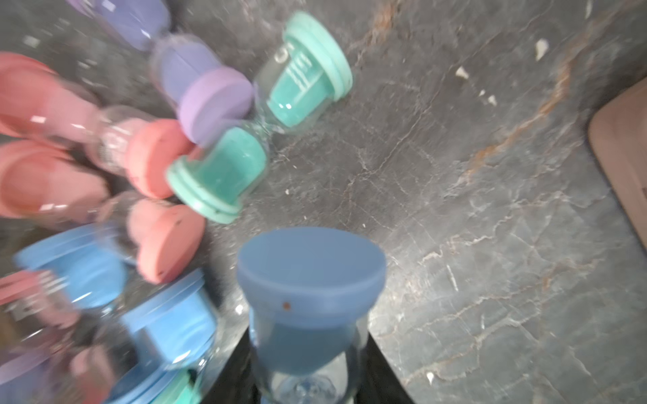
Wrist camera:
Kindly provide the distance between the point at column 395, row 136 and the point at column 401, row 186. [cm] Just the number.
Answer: 3.0
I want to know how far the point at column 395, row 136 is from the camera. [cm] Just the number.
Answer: 14.4
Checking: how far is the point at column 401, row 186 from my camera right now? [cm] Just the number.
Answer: 14.6
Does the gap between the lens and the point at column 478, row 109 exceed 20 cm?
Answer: nope
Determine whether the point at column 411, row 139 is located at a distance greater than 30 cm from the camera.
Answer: nope
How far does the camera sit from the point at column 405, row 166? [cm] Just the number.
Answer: 14.5
